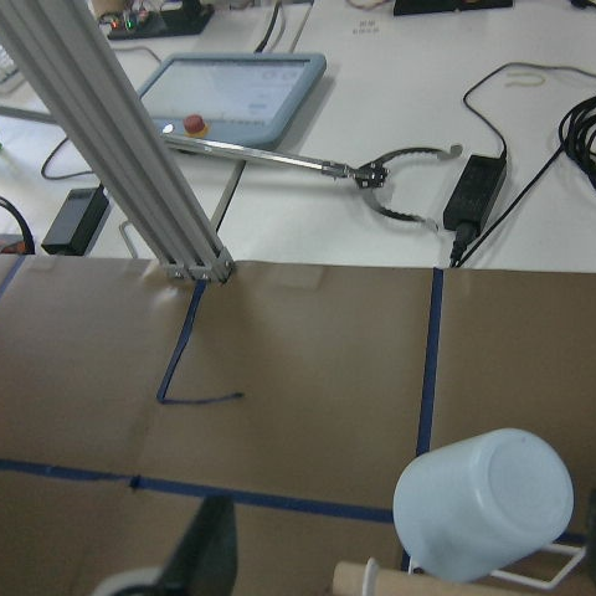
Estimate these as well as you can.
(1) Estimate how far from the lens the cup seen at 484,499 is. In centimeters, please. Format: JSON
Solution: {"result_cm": 27.5}
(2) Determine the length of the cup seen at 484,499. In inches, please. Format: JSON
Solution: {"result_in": 3.9}
